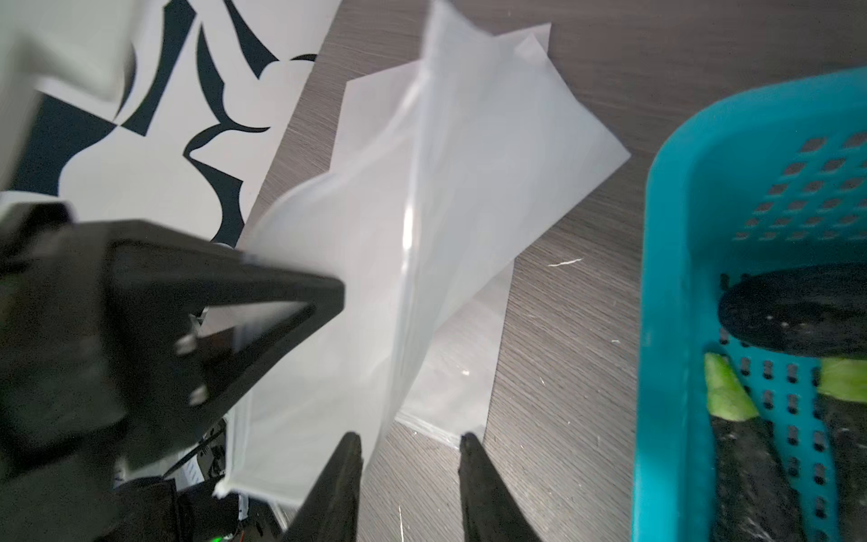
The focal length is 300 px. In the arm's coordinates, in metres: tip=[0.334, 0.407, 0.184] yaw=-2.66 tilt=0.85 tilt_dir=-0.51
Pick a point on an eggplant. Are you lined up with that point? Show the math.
Eggplant: at (757, 497)
Spot straight below the gripper: (419, 446)
Error right in the image ~ 0.105 m
Error up in the image ~ -0.035 m
Image right, in the arm's axes = (cos(yaw), sin(yaw)) = (cos(-2.66), sin(-2.66)) = (-0.886, -0.463)
Image up, in the arm's axes = (-sin(yaw), cos(yaw)) = (0.463, -0.886)
Move = error right * image right + error up * image up = 0.105 * (-0.886, -0.463) + (-0.035) * (0.463, -0.886) = (-0.109, -0.018) m
New position = tip + move = (0.334, 0.407) + (-0.109, -0.018) = (0.225, 0.389) m
Distance to move = sqrt((-0.109)**2 + (-0.018)**2) = 0.110 m
Lined up (within 0.02 m)? 0.110 >= 0.02, so no
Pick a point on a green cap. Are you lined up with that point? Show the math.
Green cap: at (729, 403)
Spot straight below the gripper: (419, 446)
Error right in the image ~ 0.104 m
Error up in the image ~ 0.003 m
Image right, in the arm's axes = (cos(yaw), sin(yaw)) = (cos(-2.66), sin(-2.66)) = (-0.886, -0.463)
Image up, in the arm's axes = (-sin(yaw), cos(yaw)) = (0.463, -0.886)
Move = error right * image right + error up * image up = 0.104 * (-0.886, -0.463) + 0.003 * (0.463, -0.886) = (-0.091, -0.051) m
New position = tip + move = (0.334, 0.407) + (-0.091, -0.051) = (0.243, 0.356) m
Distance to move = sqrt((-0.091)**2 + (-0.051)**2) = 0.104 m
Lined up (within 0.02 m)? 0.104 >= 0.02, so no
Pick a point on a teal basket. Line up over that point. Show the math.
Teal basket: at (757, 187)
Spot straight below the gripper: (419, 446)
Error right in the image ~ 0.116 m
Error up in the image ~ 0.095 m
Image right, in the arm's axes = (cos(yaw), sin(yaw)) = (cos(-2.66), sin(-2.66)) = (-0.886, -0.463)
Image up, in the arm's axes = (-sin(yaw), cos(yaw)) = (0.463, -0.886)
Move = error right * image right + error up * image up = 0.116 * (-0.886, -0.463) + 0.095 * (0.463, -0.886) = (-0.059, -0.138) m
New position = tip + move = (0.334, 0.407) + (-0.059, -0.138) = (0.275, 0.269) m
Distance to move = sqrt((-0.059)**2 + (-0.138)**2) = 0.150 m
Lined up to begin with (within 0.02 m)? 0.150 >= 0.02, so no
